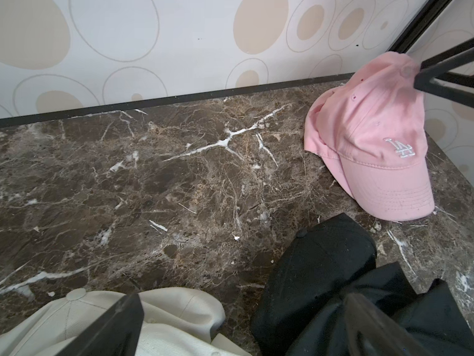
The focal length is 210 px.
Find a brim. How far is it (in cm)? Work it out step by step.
Position in the image: (393, 194)
Edge pixels: (386, 219), (387, 169)
Size in pixels = sqrt((387 - 386)^2 + (219 - 169)^2) = 50 px
Physical size: about 7.4 cm
Distance from the camera = focal length * physical size / size in pixels = 210 * 7.4 / 50 = 31.1 cm
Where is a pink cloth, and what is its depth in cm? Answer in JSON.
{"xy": [364, 123], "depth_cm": 31.9}
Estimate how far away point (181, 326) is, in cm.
18.9
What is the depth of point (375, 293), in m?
0.201
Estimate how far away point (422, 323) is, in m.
0.184
